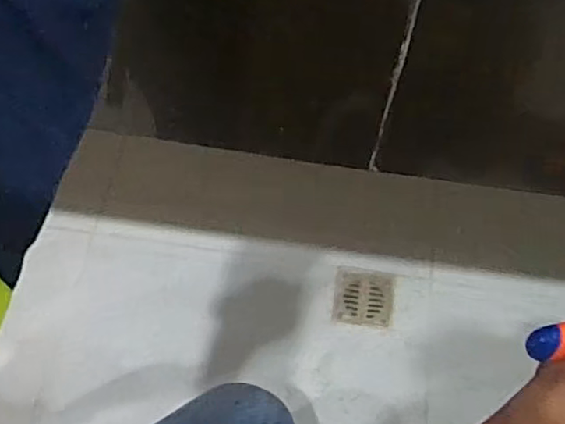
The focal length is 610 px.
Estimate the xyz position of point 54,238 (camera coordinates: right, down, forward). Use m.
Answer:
(-0.387, 0.046, 1.043)

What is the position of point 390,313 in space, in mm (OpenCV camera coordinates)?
(192, 181, 1063)

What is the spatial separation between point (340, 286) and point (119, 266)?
38.1 centimetres

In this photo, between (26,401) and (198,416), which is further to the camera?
(26,401)

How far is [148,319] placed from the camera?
99.8cm

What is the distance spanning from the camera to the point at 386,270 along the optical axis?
1.115m

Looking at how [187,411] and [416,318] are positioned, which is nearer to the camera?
[187,411]

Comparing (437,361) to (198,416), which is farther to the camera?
(437,361)

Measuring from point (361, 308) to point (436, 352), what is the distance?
0.492ft

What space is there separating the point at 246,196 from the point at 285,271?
9.33 inches

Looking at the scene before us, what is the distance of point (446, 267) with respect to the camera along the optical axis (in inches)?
43.56

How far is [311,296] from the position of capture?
1.038 m

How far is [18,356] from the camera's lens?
0.971 m

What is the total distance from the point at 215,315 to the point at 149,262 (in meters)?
0.143

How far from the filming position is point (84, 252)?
1.031 meters

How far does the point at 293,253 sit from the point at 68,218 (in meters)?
0.420

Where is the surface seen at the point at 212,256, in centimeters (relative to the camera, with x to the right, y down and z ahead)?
(-12.1, 7.7, 104.6)

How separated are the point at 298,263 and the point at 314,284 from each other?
4.7 centimetres

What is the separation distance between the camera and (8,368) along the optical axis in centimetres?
96.3

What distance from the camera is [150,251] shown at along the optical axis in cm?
103.7

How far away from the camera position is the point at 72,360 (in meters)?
0.979
